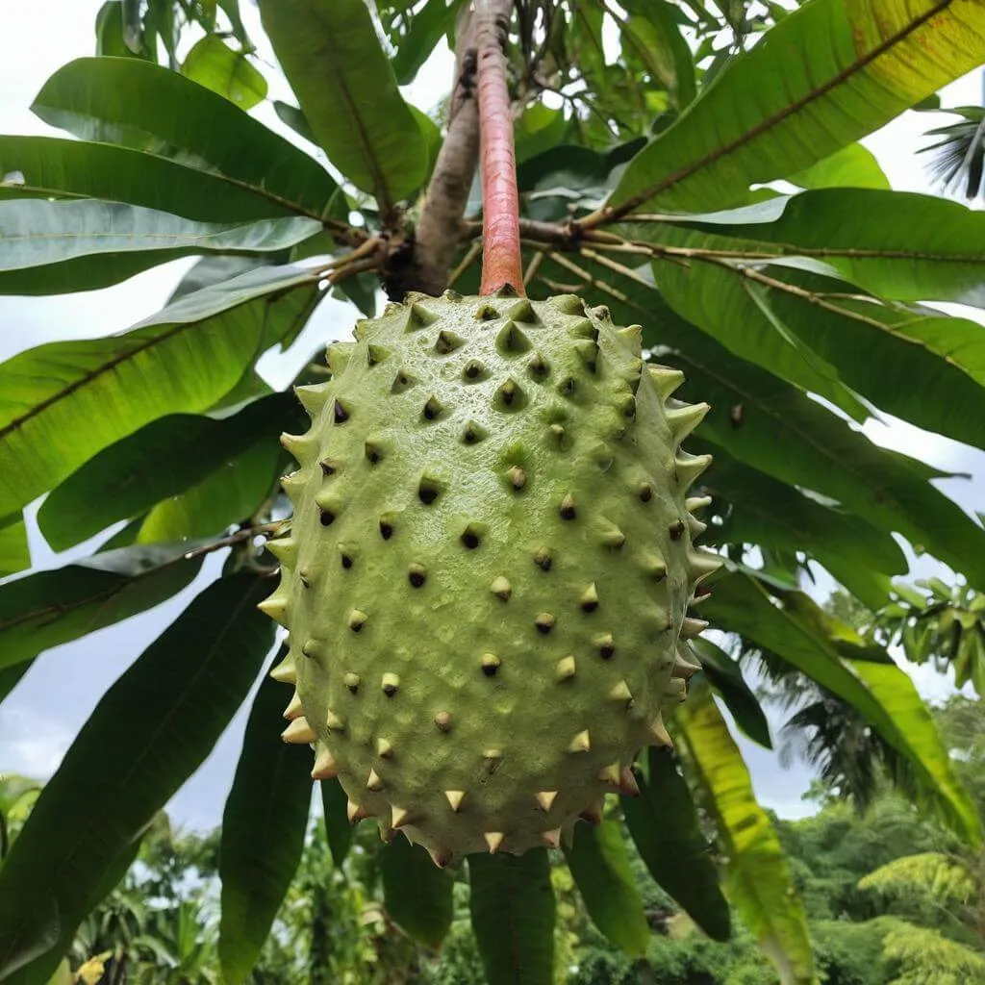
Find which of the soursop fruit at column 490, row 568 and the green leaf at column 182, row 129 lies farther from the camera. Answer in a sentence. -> Of the pair the soursop fruit at column 490, row 568 and the green leaf at column 182, row 129, the one farther out is the green leaf.
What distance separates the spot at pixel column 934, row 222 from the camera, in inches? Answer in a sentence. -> Seen from the camera, the spot at pixel column 934, row 222 lies at a depth of 26.6 inches.
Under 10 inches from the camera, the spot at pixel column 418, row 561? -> nope
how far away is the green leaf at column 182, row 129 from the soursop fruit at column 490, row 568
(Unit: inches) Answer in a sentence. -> Between the soursop fruit at column 490, row 568 and the green leaf at column 182, row 129, the distance is 13.4 inches.
